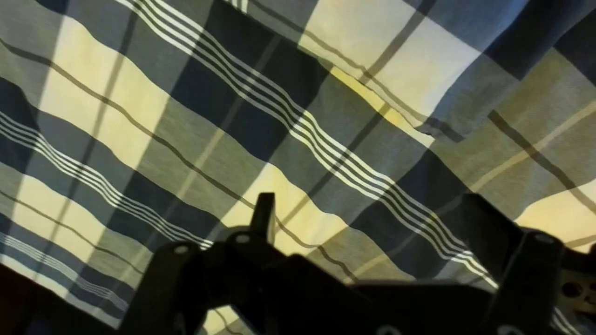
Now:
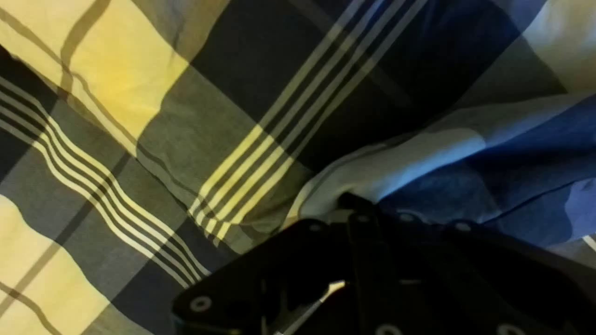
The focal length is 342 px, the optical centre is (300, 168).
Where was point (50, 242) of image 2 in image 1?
[115, 52]
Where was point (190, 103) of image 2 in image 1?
out of view
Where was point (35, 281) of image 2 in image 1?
[115, 87]
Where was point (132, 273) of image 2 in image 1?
[180, 69]
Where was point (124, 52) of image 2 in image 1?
out of view
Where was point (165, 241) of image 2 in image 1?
[197, 37]
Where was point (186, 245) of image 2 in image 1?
[214, 38]
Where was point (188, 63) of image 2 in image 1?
out of view
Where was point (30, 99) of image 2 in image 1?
out of view
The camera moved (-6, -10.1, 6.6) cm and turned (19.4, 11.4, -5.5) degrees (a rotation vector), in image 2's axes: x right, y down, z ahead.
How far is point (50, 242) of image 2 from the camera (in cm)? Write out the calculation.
Same point in image 1: (115, 52)
Lens distortion: small
With the camera's turn undone = (115, 52) rotated by (-19.4, -11.4, 5.5) degrees = (40, 144)
Shift in y = 144 − 242 = -98 px
Pixels from centre = 144 − 168 = -24 px
Depth = (focal length × move down − pixels from centre × move ahead) / shift = (342 × (-10.1) − (-24) × 6.6) / (-98) = (-3454.2 − (-158.4)) / (-98) = -3295.8 / (-98) = 33.6 cm
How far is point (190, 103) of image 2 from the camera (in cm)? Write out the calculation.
Same point in image 1: out of view, so can't triangulate
Estimated depth ≈ 23.7 cm
